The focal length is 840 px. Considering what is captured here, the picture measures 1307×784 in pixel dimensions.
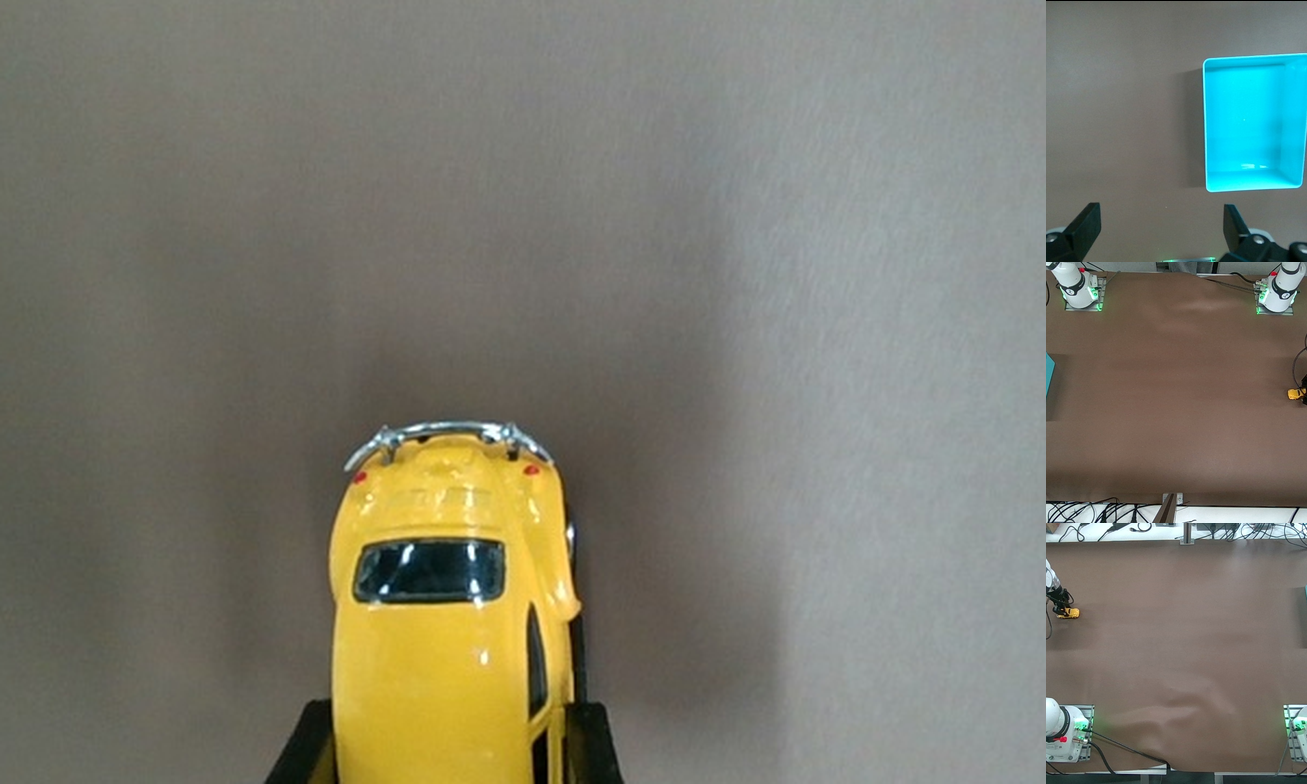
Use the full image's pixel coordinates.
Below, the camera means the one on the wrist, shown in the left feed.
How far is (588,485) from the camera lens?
0.164m

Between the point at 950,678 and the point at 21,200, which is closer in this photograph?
the point at 950,678

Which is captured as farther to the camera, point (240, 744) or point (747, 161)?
point (240, 744)

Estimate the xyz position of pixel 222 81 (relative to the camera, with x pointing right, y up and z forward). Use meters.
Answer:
(-0.060, 0.062, 0.169)

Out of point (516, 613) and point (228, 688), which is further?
point (228, 688)

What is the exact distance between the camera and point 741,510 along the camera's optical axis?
0.524 feet

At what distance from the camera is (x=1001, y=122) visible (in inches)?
5.87

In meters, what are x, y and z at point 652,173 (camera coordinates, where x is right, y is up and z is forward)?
(0.024, 0.040, 0.158)

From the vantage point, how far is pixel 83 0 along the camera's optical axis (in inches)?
6.76

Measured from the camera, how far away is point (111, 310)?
175 mm

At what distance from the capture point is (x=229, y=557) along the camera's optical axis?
175mm

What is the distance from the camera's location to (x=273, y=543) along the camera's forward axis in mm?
173

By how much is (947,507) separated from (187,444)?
151 mm

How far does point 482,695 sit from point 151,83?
136mm

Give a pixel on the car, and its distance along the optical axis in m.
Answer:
(443, 639), 0.136 m

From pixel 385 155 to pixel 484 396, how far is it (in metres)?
0.051

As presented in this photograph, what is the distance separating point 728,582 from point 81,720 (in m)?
0.145

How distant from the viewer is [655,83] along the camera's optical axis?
15.7 centimetres
